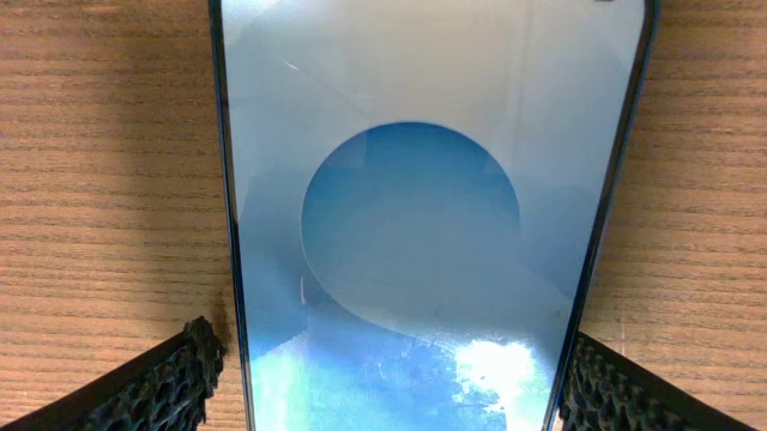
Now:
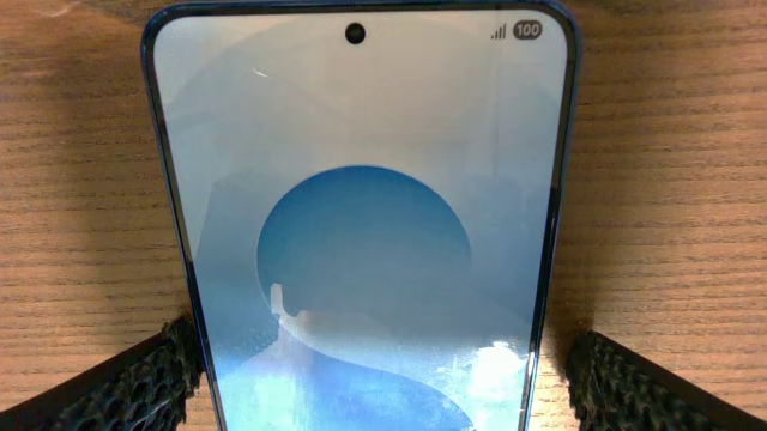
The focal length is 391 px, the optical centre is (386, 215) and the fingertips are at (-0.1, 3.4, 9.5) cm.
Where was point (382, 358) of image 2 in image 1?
[415, 337]
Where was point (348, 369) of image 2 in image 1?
[380, 349]
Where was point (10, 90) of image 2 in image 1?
[70, 24]
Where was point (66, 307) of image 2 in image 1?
[116, 290]
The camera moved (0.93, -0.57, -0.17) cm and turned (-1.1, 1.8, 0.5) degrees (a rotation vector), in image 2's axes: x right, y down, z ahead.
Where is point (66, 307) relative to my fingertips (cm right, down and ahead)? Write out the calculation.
In image 1: (116, 290)
Lens distortion: small
With the camera's turn undone = (116, 290) rotated by (1.1, -1.8, -0.5) degrees = (99, 286)
Disparity in x = 99 − 66 = 33 px
Pixels from centre = 99 − 386 = -287 px
Depth = (focal length × move right − pixels from centre × move ahead) / disparity = (391 × 0.93 − (-287) × (-0.17)) / 33 = (363.63 − 48.79) / 33 = 314.84 / 33 = 9.5 cm
Right of the camera = (x − centre x) × depth / focal length = (66 − 386) × 9.5 / 391 = -7.8 cm
Down from the camera = (y − centre y) × depth / focal length = (307 − 215) × 9.5 / 391 = 2.2 cm
From the fingertips = (right, down, depth) − fingertips = (-7.8, 2.2, 9.5) − (-0.1, 3.4, 9.5) = (-7.7, -1.2, 0.0) cm
Between the fingers? no
